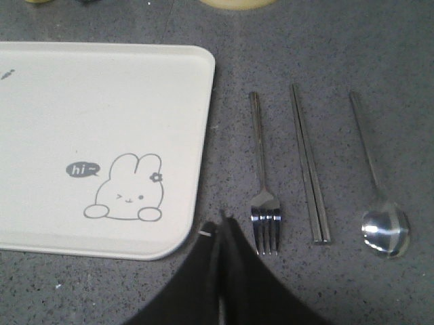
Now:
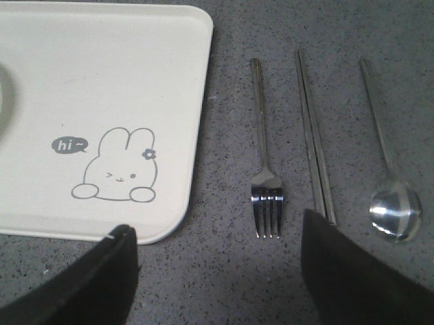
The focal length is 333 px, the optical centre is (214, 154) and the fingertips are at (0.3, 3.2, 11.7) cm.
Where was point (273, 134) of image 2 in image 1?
[271, 159]
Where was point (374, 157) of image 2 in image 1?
[365, 180]
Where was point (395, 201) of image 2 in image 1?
[385, 220]
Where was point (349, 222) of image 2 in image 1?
[343, 239]
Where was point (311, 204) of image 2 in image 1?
[307, 223]
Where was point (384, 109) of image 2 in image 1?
[373, 136]
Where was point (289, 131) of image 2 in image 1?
[286, 156]
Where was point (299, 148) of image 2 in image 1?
[295, 171]
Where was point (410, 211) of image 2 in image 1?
[400, 229]
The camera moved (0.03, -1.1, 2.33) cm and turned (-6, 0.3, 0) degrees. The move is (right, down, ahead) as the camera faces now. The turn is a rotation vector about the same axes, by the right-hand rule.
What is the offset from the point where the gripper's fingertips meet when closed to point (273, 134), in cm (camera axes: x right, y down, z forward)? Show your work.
Same point in image 1: (271, 159)
Lens distortion: small
Without the rotation = (271, 159) rotated by (6, -0.3, 0) degrees = (269, 124)
Parallax in y = 124 - 134 = -10 px
Pixels from centre = 124 - 154 = -30 px
Depth = (focal length * move down - pixels from centre * move ahead) / parallax = (333 * (-1.1) - (-30) * 2.33) / (-10) = (-366.3 - (-69.9)) / (-10) = -296.4 / (-10) = 29.6 cm
Right of the camera = (x - centre x) * depth / focal length = (273 - 214) * 29.6 / 333 = 5.2 cm
Down from the camera = (y - centre y) * depth / focal length = (134 - 154) * 29.6 / 333 = -1.8 cm
From the fingertips = (right, down, depth) - fingertips = (5.2, -1.8, 29.6) - (0.3, 3.2, 11.7) = (4.9, -5.0, 17.9) cm
Would closing now pinch that exact spot? no
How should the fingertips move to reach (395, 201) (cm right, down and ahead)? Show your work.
Same point in image 1: (385, 220)
Lens distortion: small
Without the rotation = (385, 220) rotated by (6, -0.3, 0) degrees = (380, 184)
Parallax in y = 184 - 201 = -17 px
Pixels from centre = 184 - 154 = 30 px
Depth = (focal length * move down - pixels from centre * move ahead) / parallax = (333 * (-1.1) - 30 * 2.33) / (-17) = (-366.3 - 69.9) / (-17) = -436.2 / (-17) = 25.7 cm
Right of the camera ≈ 13.8 cm
Down from the camera ≈ 3.6 cm
From the fingertips = (right, down, depth) - fingertips = (13.8, 3.6, 25.7) - (0.3, 3.2, 11.7) = (13.5, 0.4, 14.0) cm
Would closing now pinch that exact spot? no
